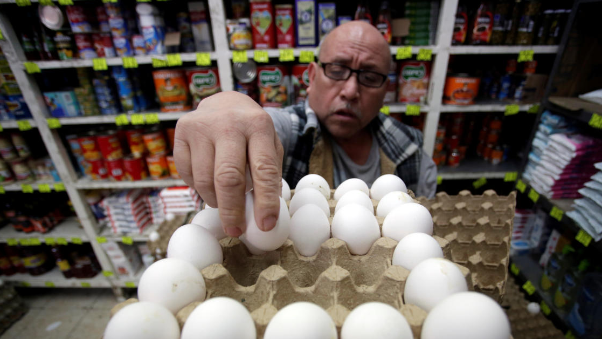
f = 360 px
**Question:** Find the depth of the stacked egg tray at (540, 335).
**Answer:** about 90.0 cm

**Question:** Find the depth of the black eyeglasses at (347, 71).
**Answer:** about 77.4 cm

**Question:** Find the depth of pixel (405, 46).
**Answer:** about 94.8 cm

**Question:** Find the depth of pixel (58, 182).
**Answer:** about 112.3 cm

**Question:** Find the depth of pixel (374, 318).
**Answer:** about 36.3 cm

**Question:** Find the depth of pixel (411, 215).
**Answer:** about 49.0 cm

